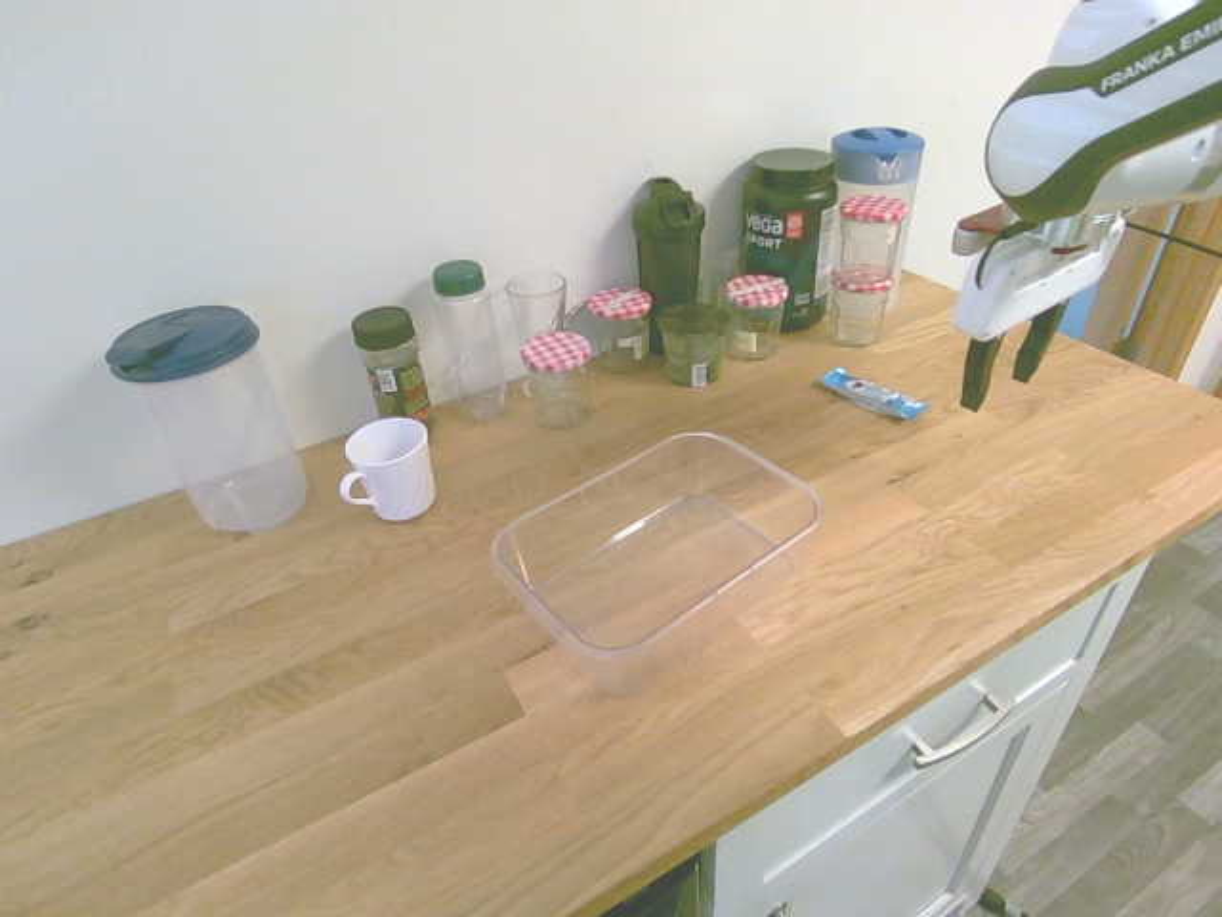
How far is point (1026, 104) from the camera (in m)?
0.498
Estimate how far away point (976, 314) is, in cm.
64.0
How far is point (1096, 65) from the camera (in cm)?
45.3
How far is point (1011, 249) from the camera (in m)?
0.622
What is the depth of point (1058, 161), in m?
0.482
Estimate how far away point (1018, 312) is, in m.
0.661
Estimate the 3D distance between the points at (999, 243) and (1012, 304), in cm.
6.1
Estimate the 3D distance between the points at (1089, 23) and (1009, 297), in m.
0.202
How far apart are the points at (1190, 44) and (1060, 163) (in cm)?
9.1
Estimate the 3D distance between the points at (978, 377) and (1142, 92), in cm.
31.9
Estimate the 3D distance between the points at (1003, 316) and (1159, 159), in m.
0.178
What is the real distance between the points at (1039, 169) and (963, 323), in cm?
17.6
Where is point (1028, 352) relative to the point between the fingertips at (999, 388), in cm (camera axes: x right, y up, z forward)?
3.0, 3.7, 0.2
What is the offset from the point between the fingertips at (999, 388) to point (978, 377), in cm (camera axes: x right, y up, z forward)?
-4.4, 0.7, -4.7
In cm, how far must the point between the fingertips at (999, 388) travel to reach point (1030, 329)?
6.5
